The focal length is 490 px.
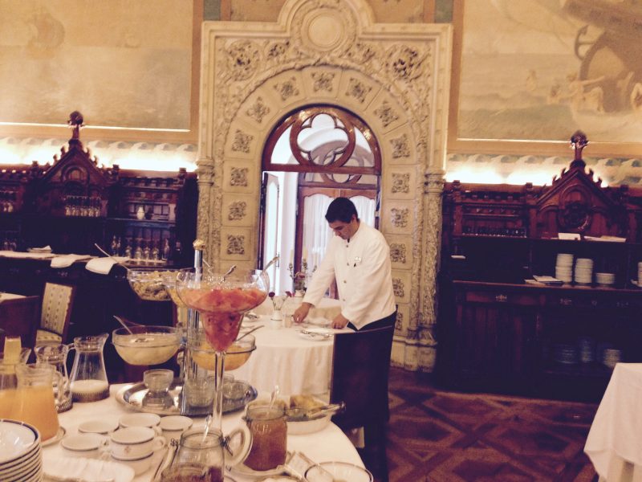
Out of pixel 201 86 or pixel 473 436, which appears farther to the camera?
pixel 201 86

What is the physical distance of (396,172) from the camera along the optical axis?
594cm

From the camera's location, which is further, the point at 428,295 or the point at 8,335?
the point at 428,295

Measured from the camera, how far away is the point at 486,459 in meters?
3.41

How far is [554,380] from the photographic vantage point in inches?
194

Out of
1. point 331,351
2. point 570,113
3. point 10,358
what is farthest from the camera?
point 570,113

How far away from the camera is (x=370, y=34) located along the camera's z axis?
5844mm

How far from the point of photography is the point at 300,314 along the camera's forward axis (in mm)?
3414

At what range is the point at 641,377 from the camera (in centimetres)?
258

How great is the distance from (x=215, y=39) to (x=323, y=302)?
12.2 ft

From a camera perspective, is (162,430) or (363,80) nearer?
(162,430)

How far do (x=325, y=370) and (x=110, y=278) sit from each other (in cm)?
350

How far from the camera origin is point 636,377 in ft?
8.54

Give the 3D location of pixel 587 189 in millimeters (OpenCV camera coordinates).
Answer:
(2945, -571, 5438)

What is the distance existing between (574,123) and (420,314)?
2.86m

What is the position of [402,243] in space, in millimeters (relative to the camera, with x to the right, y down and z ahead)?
(971, 24, 5871)

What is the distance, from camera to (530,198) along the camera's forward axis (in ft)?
17.7

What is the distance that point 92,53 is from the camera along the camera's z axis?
6344mm

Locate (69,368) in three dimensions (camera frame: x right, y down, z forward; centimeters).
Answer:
(-237, 120, 465)

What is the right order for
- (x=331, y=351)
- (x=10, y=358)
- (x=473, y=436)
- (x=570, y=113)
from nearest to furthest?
(x=10, y=358), (x=331, y=351), (x=473, y=436), (x=570, y=113)

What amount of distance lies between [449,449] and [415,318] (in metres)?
2.33

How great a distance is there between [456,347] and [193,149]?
394 cm

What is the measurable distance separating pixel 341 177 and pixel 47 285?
6570 mm
